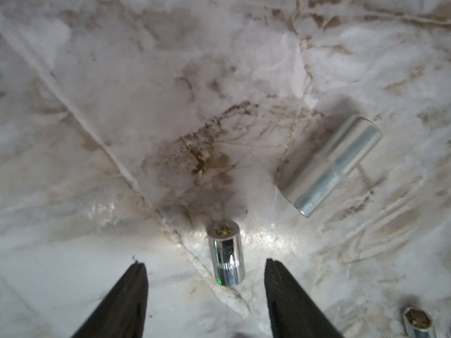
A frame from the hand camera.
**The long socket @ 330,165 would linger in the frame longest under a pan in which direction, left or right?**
right

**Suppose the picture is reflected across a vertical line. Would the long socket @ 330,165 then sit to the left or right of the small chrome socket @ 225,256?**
left

